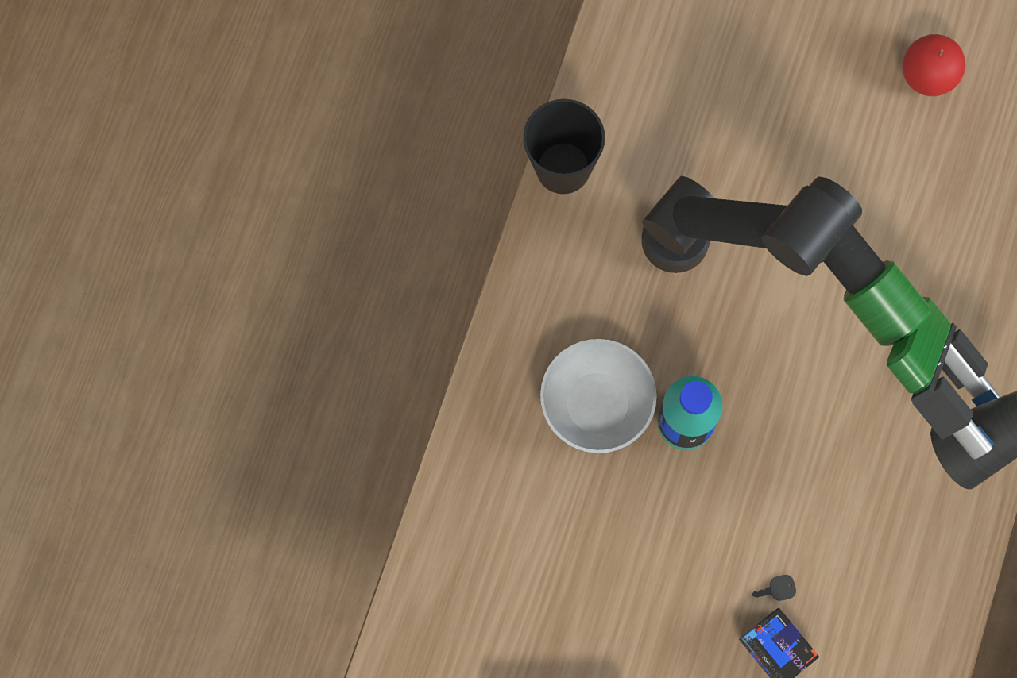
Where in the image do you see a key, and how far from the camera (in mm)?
(779, 588), 1752 mm

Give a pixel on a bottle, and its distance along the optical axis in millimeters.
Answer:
(690, 413), 1669 millimeters

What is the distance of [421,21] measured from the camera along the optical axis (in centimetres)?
258.7

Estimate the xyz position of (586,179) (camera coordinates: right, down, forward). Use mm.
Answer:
(81, -166, 1823)

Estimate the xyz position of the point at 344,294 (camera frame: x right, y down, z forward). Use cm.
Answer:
(-23.3, -6.3, 249.6)

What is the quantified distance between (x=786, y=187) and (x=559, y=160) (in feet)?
0.785

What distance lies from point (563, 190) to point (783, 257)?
0.359 meters

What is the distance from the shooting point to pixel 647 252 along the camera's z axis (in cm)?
181.6

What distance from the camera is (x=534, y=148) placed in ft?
5.966

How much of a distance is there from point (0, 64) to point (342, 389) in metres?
0.709

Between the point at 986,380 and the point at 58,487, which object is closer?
the point at 986,380

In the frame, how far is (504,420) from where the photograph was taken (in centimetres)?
180.0

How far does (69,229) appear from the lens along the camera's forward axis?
8.291 ft

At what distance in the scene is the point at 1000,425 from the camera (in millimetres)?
1596

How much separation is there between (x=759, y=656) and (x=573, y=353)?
351 millimetres

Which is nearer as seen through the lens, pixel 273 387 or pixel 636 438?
pixel 636 438

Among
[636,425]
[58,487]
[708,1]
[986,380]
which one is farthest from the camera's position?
[58,487]

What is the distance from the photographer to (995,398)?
1621 millimetres

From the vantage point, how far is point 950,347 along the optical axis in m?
1.646
